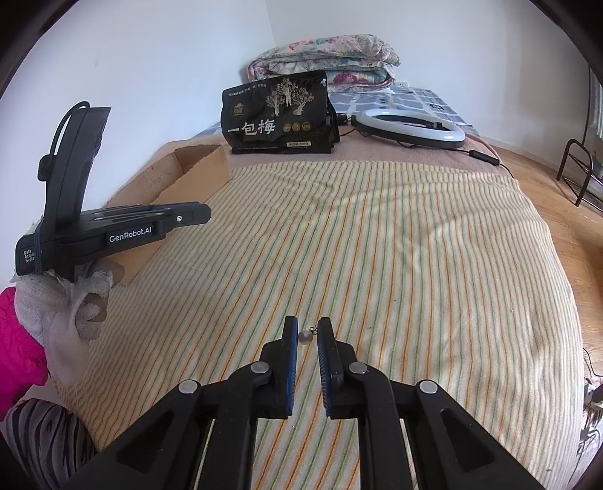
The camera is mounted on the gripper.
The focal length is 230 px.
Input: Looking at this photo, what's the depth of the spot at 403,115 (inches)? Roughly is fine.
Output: Roughly 19 inches.
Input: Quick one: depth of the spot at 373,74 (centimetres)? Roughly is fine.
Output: I'd say 78 centimetres.
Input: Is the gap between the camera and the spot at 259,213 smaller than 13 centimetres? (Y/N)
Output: N
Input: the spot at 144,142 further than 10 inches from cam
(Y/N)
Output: Y
